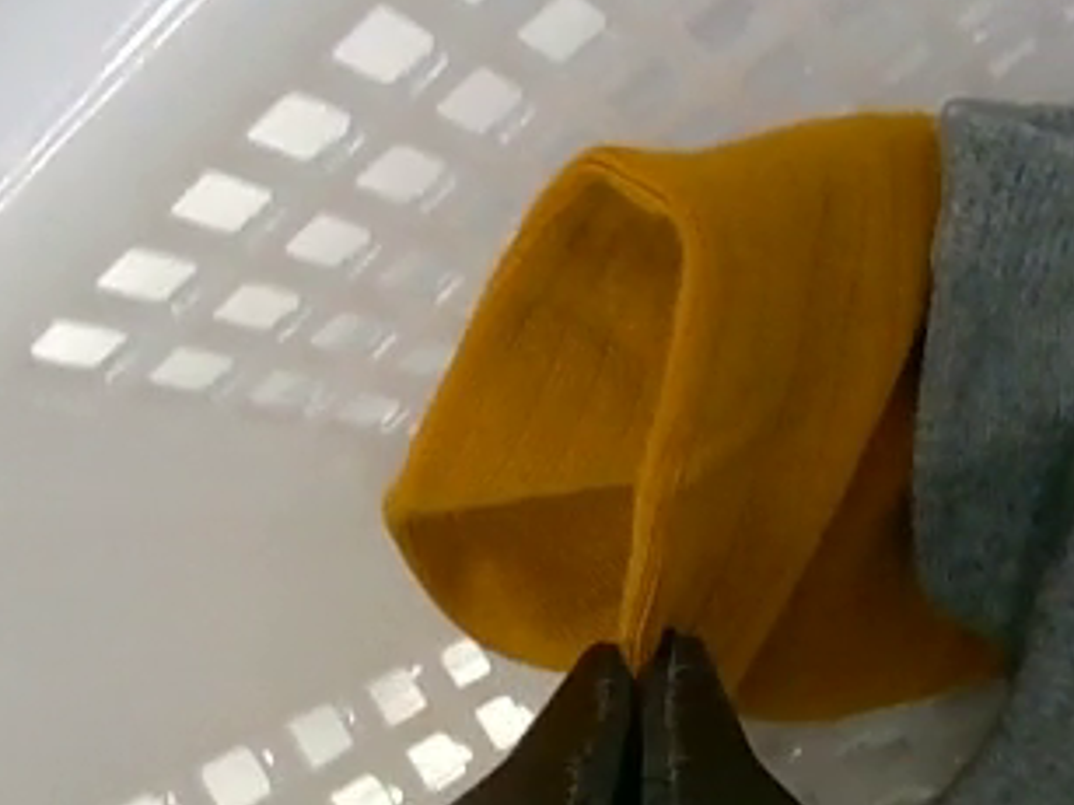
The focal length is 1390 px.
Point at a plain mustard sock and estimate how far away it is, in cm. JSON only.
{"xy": [662, 446], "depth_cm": 13.4}
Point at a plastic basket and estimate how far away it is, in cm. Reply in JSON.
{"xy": [40, 614], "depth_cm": 14.2}
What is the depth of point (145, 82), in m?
0.107
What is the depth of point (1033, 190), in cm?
14.8
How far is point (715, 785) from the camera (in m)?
0.101
